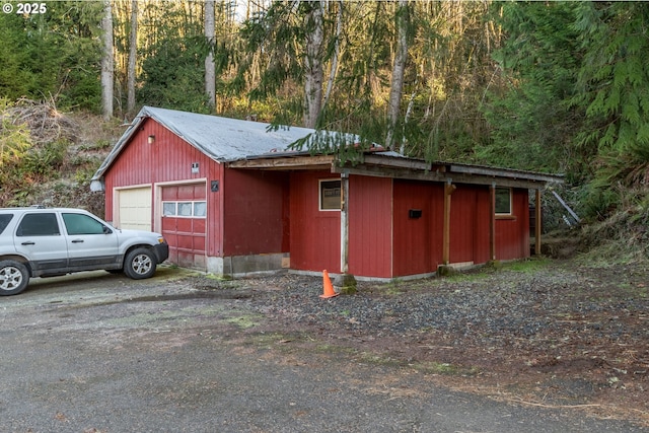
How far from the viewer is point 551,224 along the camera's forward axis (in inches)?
688

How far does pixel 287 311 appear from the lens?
7.64 metres

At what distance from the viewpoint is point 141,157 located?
1442 centimetres

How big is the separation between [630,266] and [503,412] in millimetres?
9340

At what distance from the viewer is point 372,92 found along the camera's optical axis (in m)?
6.70

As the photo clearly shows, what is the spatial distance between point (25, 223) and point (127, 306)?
10.5ft

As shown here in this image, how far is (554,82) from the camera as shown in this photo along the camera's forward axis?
1254 cm

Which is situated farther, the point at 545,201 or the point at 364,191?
the point at 545,201

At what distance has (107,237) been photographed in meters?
10.6

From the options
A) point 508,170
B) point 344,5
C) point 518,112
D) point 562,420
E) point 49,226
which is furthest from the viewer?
point 518,112

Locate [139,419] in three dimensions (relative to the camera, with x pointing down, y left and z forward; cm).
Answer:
(150, 137, 366)

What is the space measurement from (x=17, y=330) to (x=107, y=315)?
1.19 meters

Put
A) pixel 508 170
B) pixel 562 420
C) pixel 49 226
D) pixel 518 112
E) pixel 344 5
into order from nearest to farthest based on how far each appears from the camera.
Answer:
pixel 562 420
pixel 344 5
pixel 49 226
pixel 508 170
pixel 518 112

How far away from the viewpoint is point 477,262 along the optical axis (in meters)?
12.9

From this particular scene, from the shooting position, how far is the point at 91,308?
26.4ft

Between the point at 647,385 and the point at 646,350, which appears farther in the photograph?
the point at 646,350

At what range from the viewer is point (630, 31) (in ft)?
15.0

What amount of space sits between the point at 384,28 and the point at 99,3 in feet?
74.5

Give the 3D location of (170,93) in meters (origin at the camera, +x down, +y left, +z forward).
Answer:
(-6.52, 8.16, 26.20)

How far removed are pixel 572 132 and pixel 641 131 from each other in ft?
37.2

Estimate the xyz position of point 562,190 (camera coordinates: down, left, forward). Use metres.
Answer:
(-0.96, -8.70, 18.05)

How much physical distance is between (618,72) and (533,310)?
12.8ft

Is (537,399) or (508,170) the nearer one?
(537,399)
